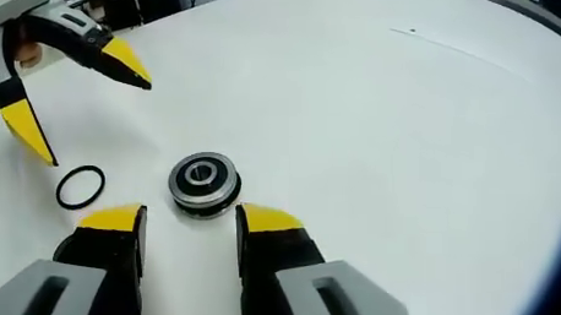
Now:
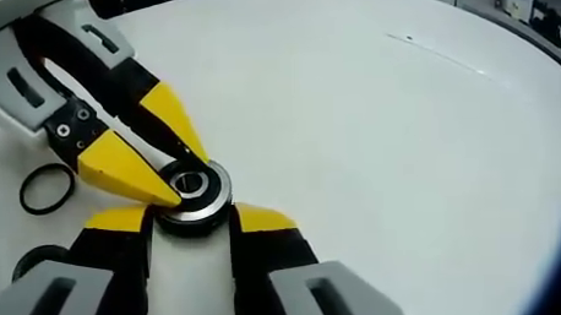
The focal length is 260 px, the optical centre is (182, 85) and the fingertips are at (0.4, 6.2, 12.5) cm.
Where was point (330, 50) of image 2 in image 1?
[333, 50]
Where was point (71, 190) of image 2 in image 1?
[102, 187]
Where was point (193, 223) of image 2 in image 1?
[203, 205]
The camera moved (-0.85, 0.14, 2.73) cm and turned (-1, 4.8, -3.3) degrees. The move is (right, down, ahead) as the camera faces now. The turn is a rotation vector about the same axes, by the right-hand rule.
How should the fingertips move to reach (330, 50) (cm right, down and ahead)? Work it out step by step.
Match in image 1: (333, 50)
Lens distortion: too large to triangulate
Depth ≈ 26.8 cm
Right of the camera ≈ 17.2 cm
Down from the camera ≈ -4.1 cm
From the fingertips = (right, down, depth) − fingertips = (17.2, -4.1, 26.8) − (0.4, 6.2, 12.5) = (16.8, -10.3, 14.3) cm
Would the fingertips close on that exact spot? no
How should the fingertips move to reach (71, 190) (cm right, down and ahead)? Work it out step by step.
Match in image 1: (102, 187)
Lens distortion: too large to triangulate
Depth ≈ 14.6 cm
Right of the camera ≈ -7.1 cm
Down from the camera ≈ 6.7 cm
From the fingertips = (right, down, depth) − fingertips = (-7.1, 6.7, 14.6) − (0.4, 6.2, 12.5) = (-7.5, 0.5, 2.1) cm
Would the fingertips close on that exact spot? no
